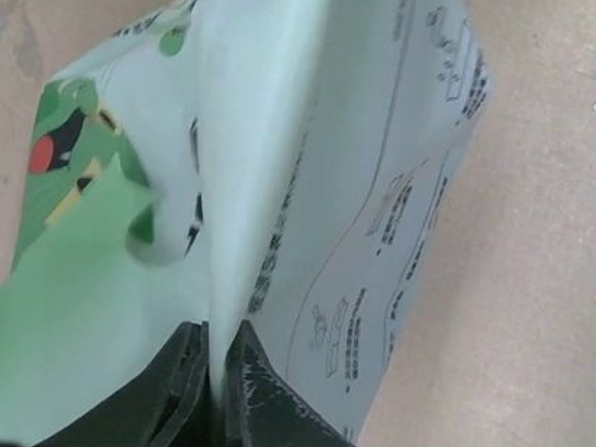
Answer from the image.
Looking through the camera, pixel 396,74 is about 166 mm away.
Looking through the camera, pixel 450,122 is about 187 mm away.
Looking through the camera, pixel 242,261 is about 119 mm away.
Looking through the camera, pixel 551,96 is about 299 mm away.
